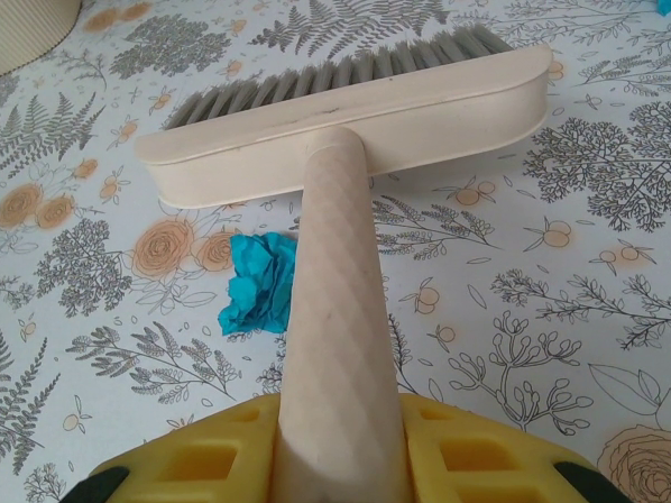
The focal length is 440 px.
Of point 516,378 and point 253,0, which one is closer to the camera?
point 516,378

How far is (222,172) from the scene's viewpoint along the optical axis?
0.157 metres

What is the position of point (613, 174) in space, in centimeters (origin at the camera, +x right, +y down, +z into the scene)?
(13.8, -3.8, 21.6)

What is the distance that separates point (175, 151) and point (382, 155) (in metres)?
0.074

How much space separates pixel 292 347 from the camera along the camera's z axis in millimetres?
89

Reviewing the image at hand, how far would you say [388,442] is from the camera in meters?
0.072

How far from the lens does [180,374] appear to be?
219 millimetres

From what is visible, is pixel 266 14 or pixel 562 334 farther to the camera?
pixel 266 14

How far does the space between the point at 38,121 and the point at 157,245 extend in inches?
8.48

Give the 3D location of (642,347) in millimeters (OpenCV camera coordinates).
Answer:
(123, 38, 174)

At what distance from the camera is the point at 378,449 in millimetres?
70

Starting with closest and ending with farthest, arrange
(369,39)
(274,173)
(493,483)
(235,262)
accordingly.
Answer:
1. (493,483)
2. (274,173)
3. (235,262)
4. (369,39)

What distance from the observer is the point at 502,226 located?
8.53 inches

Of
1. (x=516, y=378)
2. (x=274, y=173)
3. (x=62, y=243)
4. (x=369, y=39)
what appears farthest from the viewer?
(x=369, y=39)

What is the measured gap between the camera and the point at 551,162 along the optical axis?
0.228 m

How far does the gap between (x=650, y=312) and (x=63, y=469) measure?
274mm

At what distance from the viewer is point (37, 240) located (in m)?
0.297

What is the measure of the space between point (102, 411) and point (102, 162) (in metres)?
0.189

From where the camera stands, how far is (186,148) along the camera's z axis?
15.7 centimetres

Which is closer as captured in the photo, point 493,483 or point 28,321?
point 493,483

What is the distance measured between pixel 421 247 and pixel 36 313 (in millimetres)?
232

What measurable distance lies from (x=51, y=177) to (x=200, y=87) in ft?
0.436

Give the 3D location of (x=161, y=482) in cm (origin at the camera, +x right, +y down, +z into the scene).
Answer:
(-2.7, 3.5, 6.6)
